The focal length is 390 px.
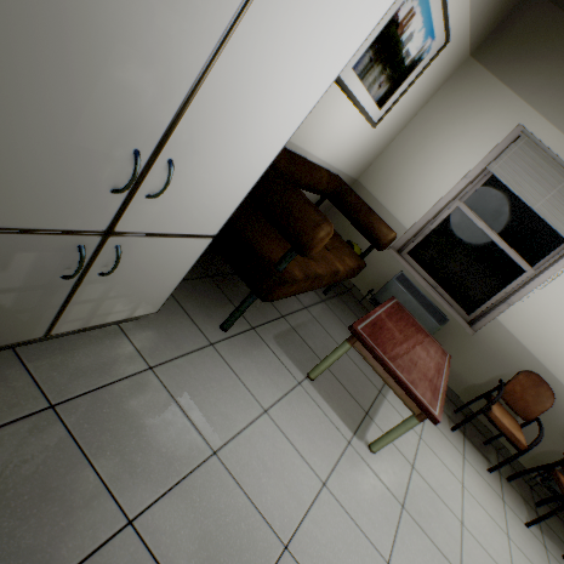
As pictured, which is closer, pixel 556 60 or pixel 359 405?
pixel 359 405

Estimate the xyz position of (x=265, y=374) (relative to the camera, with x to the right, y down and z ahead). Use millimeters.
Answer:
(-109, 591, 2410)

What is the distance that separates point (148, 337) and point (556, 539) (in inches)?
173

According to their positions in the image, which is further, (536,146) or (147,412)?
(536,146)

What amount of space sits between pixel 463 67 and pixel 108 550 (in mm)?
5007

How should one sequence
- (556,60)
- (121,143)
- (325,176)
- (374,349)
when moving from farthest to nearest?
(556,60), (325,176), (374,349), (121,143)

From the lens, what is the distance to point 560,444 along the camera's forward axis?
4.12 metres

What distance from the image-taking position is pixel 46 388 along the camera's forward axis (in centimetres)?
140

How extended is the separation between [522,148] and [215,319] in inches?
142

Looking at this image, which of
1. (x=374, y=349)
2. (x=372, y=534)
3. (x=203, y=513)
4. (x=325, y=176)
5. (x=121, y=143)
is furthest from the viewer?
(x=325, y=176)

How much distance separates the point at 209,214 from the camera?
63.0 inches

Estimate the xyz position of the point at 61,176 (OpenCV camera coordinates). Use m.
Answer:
(-0.54, -0.26, 0.97)

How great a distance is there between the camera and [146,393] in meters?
1.69

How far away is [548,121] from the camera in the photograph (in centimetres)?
401

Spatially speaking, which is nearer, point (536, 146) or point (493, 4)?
point (493, 4)

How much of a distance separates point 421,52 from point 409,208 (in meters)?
1.62

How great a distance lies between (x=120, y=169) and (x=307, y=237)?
114cm

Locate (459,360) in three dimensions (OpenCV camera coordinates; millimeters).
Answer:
(2049, 932, 4489)

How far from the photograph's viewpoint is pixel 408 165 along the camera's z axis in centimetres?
458

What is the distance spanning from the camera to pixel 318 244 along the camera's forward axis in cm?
208

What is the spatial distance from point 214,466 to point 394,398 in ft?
7.54

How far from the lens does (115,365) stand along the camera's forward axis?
1.69 metres

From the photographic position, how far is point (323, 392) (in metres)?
2.73
